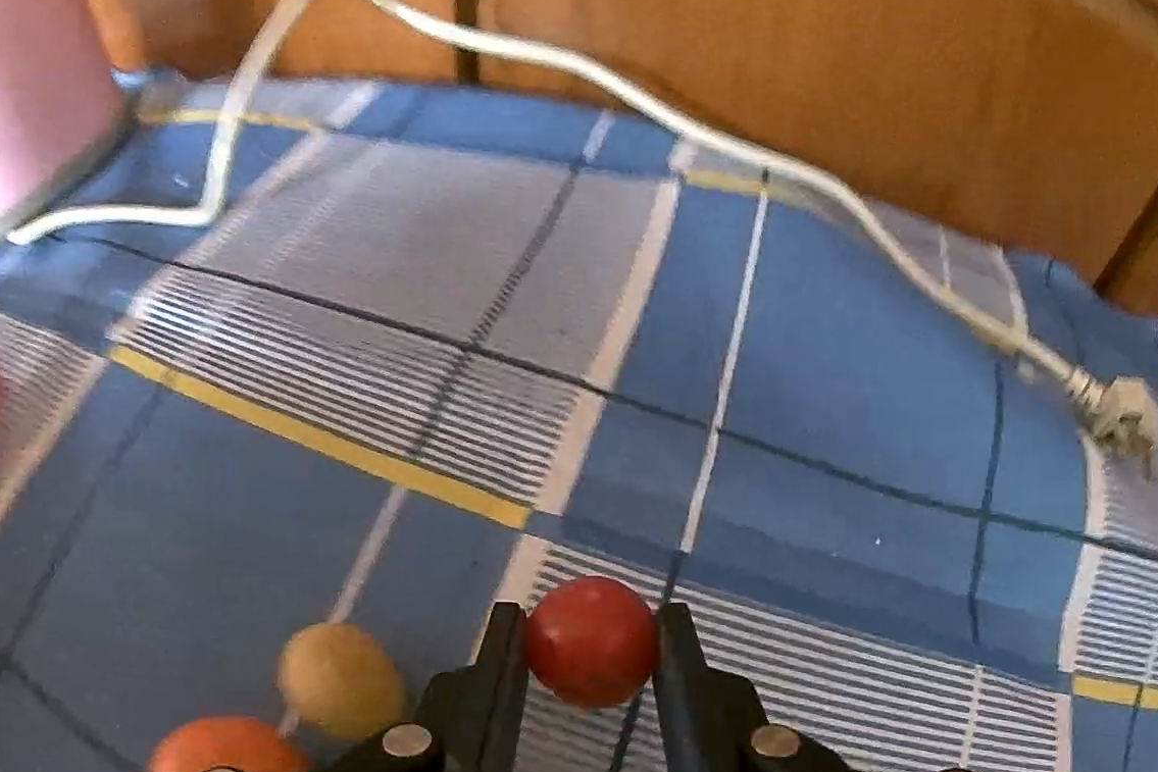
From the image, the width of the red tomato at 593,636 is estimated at 0.023 m.
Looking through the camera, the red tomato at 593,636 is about 0.102 m away.
